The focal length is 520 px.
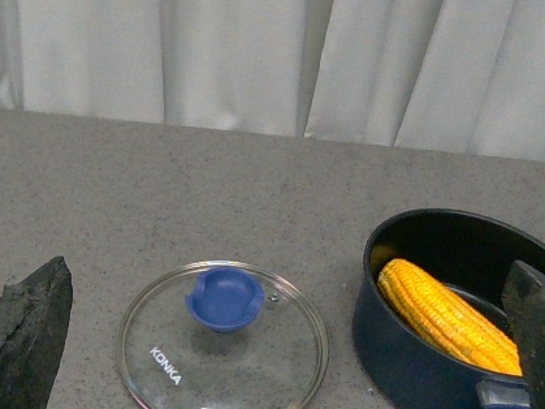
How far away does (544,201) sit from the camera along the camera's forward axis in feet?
2.181

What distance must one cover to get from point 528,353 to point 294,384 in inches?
13.00

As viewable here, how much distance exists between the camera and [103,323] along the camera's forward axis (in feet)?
1.410

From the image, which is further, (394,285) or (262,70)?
(262,70)

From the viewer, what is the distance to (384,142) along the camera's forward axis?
0.739 m

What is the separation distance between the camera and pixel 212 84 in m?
0.690

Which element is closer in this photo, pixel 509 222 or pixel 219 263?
pixel 219 263

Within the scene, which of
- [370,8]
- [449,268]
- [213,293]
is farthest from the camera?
[370,8]

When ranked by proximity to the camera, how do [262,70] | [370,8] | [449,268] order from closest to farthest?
[449,268] → [370,8] → [262,70]

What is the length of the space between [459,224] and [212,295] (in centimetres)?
22.5

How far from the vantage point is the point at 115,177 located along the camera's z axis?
1.985ft

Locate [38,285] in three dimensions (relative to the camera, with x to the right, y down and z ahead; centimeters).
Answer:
(-3.9, 1.3, 8.4)

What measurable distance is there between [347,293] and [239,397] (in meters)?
0.153

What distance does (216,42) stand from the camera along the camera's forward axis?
0.654 m

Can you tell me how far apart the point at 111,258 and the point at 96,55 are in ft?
1.018

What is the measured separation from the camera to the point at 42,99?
0.708 meters

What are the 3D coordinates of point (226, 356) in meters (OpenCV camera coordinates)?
(-0.037, 0.121, 0.419)

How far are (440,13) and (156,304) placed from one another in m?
0.456

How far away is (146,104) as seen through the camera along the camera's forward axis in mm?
705

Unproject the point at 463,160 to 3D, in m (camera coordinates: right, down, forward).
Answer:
(0.260, -0.060, 0.726)

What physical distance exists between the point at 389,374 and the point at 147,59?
0.484m

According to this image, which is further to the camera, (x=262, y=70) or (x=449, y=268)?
(x=262, y=70)

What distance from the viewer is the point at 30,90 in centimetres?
70.1
